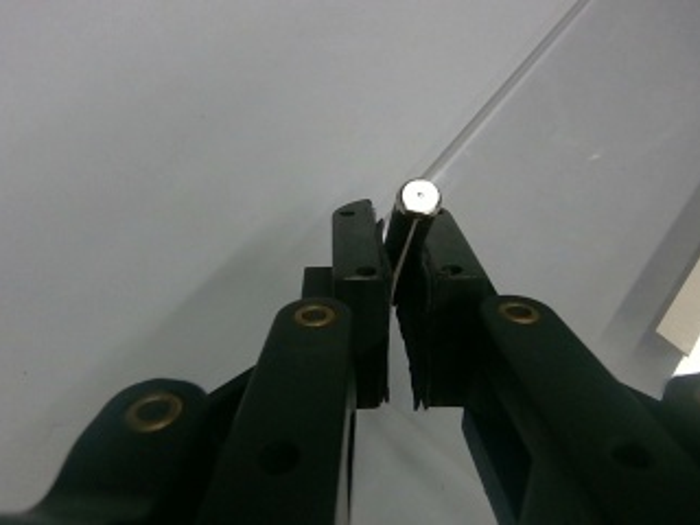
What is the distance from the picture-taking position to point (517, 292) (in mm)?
143

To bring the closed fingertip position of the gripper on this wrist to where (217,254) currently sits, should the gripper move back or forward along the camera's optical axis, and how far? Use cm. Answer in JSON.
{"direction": "forward", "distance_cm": 2.0}

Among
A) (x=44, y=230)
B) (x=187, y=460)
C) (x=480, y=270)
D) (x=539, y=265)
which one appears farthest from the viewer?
(x=539, y=265)

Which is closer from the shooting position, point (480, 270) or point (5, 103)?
point (480, 270)

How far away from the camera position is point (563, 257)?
0.150 meters

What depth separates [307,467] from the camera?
51mm

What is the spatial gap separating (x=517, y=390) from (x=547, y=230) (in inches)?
4.01

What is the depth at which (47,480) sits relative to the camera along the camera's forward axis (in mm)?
106

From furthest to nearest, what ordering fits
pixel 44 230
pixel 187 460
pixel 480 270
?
pixel 44 230 > pixel 480 270 > pixel 187 460

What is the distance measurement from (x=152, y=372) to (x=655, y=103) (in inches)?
7.71

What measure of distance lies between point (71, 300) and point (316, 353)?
0.266 feet

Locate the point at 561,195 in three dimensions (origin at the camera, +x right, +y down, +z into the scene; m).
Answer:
(0.070, -0.022, 0.156)

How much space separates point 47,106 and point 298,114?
69mm

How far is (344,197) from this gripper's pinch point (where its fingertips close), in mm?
36

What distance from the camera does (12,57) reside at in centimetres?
13.1

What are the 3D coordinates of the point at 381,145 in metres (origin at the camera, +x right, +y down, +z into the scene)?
(0.010, -0.036, 0.147)

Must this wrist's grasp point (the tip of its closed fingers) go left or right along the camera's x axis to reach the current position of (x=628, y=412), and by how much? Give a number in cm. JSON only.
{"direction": "right", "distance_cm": 2.7}

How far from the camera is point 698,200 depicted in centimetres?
16.9

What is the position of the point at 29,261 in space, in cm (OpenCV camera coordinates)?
(-7.9, 0.0, 11.8)

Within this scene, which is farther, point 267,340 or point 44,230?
point 44,230

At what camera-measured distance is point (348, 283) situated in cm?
8.1

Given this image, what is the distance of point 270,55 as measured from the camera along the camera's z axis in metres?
0.148

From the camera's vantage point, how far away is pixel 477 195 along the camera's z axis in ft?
0.491

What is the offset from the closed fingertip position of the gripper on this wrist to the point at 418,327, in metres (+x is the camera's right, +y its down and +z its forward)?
(0.007, 0.017, -0.020)

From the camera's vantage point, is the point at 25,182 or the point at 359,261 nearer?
the point at 359,261
